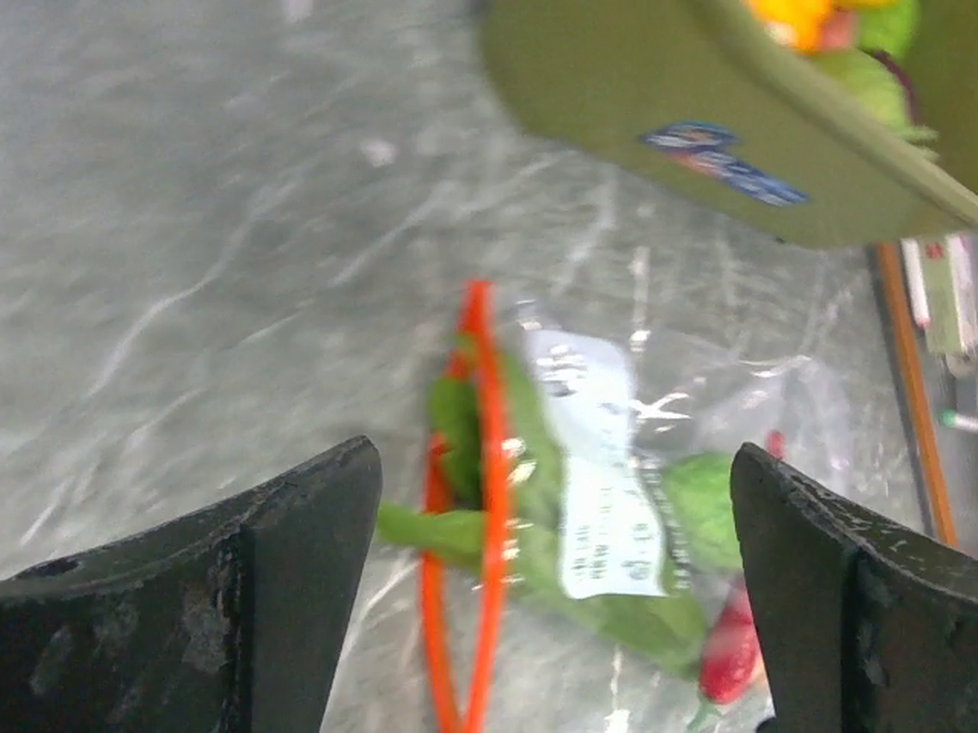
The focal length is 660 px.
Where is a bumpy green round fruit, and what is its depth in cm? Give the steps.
Position in the image: (696, 480)
Endpoints: (695, 457), (706, 568)
Apparent size = sqrt((706 - 695)^2 + (568 - 457)^2) = 112 px
Physical size ≈ 6.9 cm
Depth = focal length * physical size / apparent size = 660 * 6.9 / 112 = 40.7 cm
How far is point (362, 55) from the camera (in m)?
0.316
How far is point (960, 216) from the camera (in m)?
0.371
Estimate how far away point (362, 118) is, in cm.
31.5
